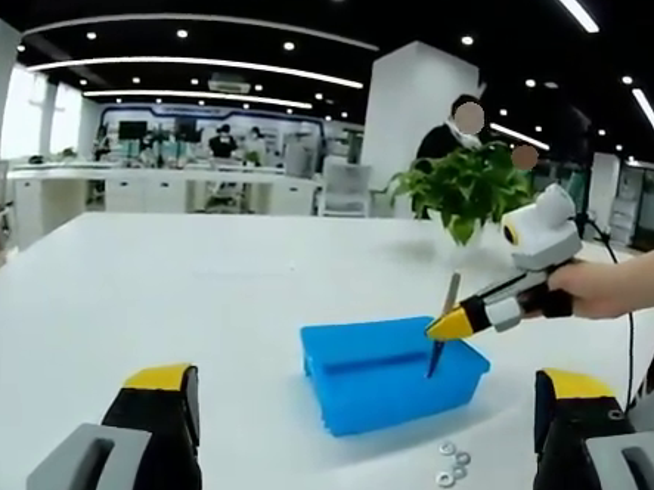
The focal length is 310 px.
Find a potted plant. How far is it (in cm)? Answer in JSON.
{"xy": [465, 189], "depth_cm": 69.6}
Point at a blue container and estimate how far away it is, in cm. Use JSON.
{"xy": [368, 368], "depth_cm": 32.9}
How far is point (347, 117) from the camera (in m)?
4.978
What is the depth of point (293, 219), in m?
1.120
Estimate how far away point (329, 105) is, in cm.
488.0
